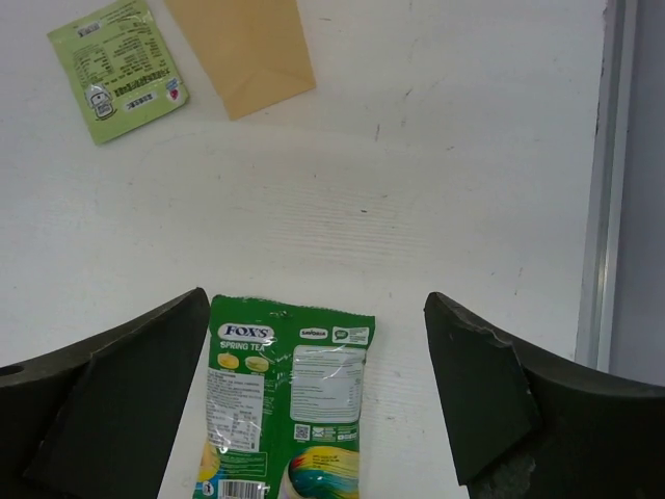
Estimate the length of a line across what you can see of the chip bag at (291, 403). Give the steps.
Actual size ≈ 12.4 cm
Endpoints: (207, 396), (361, 410)
Apparent size = √((361 - 207)² + (410 - 396)²) = 155 px
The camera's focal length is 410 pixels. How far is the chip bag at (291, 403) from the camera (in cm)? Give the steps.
Depth = focal length × actual size / apparent size = 410 × 12.4 / 155 = 32.8 cm
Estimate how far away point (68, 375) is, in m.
0.073
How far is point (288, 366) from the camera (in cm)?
31.2
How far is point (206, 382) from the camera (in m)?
0.341
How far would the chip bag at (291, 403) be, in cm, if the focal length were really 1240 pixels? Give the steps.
Depth = focal length × actual size / apparent size = 1240 × 12.4 / 155 = 99.2 cm
